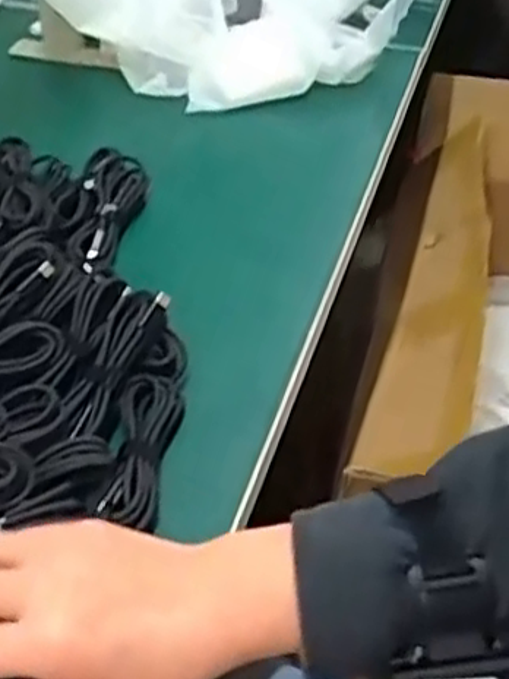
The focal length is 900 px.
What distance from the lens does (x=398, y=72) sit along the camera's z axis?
0.844m

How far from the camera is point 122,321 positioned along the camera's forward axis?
0.553 m

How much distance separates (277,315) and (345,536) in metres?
0.687

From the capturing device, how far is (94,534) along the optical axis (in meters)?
0.403

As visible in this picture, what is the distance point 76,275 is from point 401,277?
0.584 metres

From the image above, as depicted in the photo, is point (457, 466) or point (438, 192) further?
point (438, 192)

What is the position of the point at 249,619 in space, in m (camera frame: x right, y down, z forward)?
(-0.003, 0.118, 0.387)

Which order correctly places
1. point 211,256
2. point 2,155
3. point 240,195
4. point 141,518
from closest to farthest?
point 141,518, point 2,155, point 240,195, point 211,256

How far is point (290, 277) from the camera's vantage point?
3.340 feet

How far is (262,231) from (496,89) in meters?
0.338

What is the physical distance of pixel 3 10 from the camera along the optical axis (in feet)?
3.001

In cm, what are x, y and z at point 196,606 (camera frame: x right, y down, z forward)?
(-2.5, 11.3, 38.6)

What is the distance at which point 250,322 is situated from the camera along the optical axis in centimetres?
108.4

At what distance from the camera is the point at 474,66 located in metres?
1.105

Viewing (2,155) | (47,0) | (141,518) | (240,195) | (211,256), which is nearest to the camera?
(141,518)

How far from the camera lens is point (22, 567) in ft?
1.275

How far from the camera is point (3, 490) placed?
461 millimetres

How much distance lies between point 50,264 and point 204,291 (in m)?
0.485

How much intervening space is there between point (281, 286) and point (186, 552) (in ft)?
2.106

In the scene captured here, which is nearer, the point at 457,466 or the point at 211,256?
the point at 457,466

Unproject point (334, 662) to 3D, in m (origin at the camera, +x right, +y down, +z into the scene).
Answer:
(0.033, 0.137, 0.395)

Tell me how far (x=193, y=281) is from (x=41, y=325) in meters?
0.506

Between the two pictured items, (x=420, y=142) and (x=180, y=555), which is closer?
(x=180, y=555)
